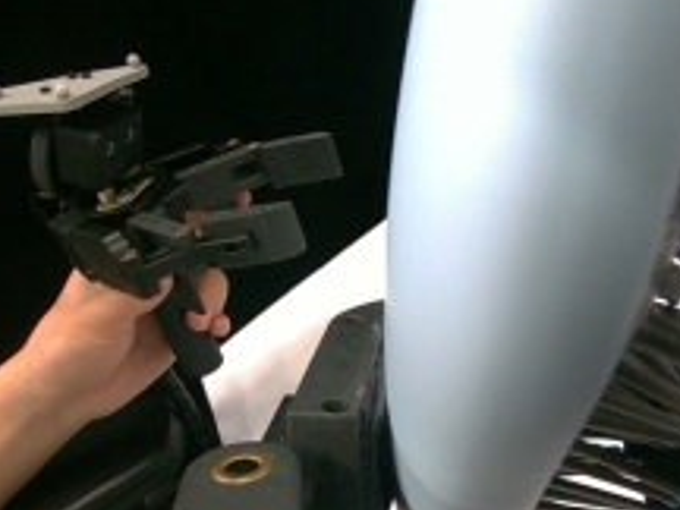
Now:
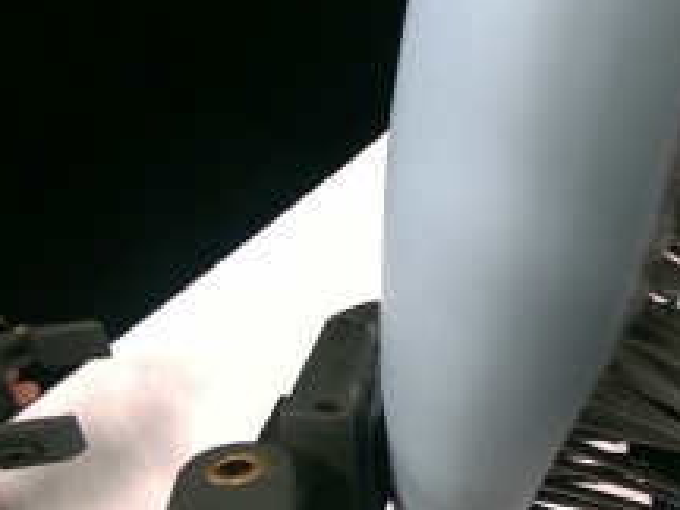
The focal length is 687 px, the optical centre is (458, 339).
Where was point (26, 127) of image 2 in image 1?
[272, 97]
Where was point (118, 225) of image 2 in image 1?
[343, 191]
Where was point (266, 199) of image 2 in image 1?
hidden
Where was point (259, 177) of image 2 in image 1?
hidden
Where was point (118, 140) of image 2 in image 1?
[347, 109]
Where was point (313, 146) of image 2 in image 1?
hidden
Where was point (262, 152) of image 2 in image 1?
hidden
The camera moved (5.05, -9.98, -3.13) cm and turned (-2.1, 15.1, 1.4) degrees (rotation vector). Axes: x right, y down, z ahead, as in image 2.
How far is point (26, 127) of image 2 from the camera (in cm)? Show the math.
Match in image 1: (272, 97)
Lens distortion: small
Corrected for the turn = (272, 97) rotated by (2.1, -15.1, -1.4) degrees = (45, 45)
Disparity in y = 45 - 127 = -82 px
Pixels from centre = 45 - 339 = -294 px
Depth = (focal length * move down - pixels from centre * move ahead) / disparity = (687 * (-9.98) - (-294) * (-3.13)) / (-82) = (-6856.26 - 920.22) / (-82) = -7776.48 / (-82) = 94.8 cm
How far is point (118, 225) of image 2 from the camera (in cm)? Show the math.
Match in image 1: (343, 191)
Lens distortion: small
Corrected for the turn = (343, 191) rotated by (2.1, -15.1, -1.4) degrees = (137, 156)
Disparity in y = 156 - 225 = -69 px
Pixels from centre = 156 - 339 = -183 px
Depth = (focal length * move down - pixels from centre * move ahead) / disparity = (687 * (-9.98) - (-183) * (-3.13)) / (-69) = (-6856.26 - 572.79) / (-69) = -7429.05 / (-69) = 107.7 cm
